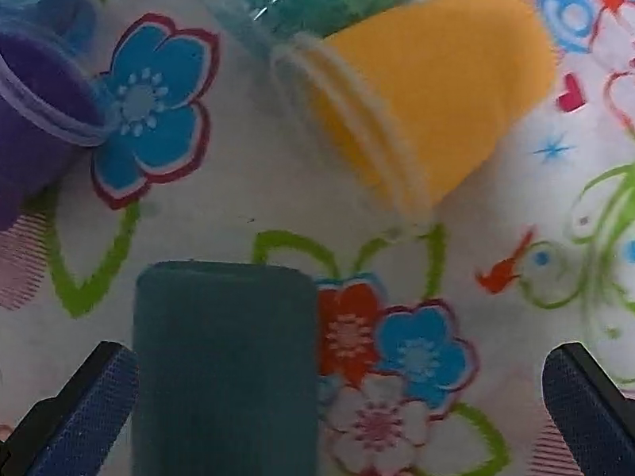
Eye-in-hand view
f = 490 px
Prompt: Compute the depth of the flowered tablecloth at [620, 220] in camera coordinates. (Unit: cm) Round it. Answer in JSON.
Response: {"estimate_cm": 18}

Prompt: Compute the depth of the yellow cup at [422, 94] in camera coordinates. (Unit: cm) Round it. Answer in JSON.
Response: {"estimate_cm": 13}

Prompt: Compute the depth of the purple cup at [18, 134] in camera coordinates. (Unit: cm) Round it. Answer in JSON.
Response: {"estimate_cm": 16}

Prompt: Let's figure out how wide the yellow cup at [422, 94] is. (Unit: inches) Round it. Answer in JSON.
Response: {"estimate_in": 2}

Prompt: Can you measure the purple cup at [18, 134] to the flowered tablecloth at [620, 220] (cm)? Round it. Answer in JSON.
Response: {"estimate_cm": 24}

